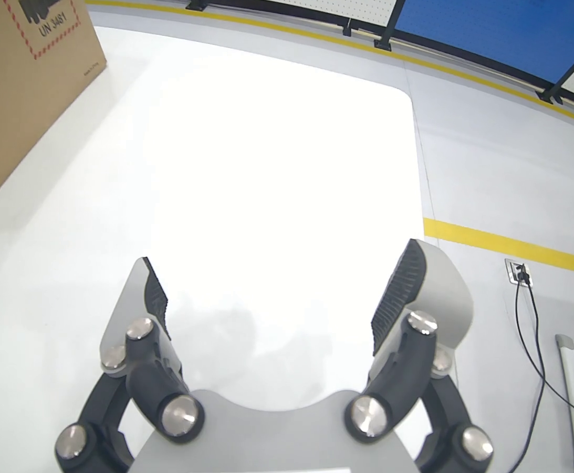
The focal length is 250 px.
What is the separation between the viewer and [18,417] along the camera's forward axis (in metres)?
0.163

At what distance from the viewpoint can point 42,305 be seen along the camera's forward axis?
203 millimetres

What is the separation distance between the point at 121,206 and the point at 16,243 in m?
0.096

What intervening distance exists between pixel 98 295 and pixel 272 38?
7.184 ft

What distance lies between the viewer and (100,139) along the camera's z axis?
0.290 meters

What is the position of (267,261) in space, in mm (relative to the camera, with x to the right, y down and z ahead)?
(-21, 27, 248)

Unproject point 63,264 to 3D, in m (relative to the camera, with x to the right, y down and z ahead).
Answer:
(-0.200, 0.026, 0.221)

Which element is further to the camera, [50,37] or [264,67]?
[264,67]

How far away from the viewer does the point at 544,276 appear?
1.062 metres

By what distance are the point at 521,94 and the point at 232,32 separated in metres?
2.415

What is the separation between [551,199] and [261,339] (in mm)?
1949

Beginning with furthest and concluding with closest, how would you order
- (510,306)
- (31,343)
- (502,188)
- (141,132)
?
1. (502,188)
2. (510,306)
3. (141,132)
4. (31,343)

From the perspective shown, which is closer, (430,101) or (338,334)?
(338,334)

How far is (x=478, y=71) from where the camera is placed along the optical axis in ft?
6.678

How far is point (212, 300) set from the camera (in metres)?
0.223

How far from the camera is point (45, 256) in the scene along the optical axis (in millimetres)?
222

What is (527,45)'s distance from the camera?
178.7cm

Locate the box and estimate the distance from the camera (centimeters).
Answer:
(14, 75), 22.1 centimeters
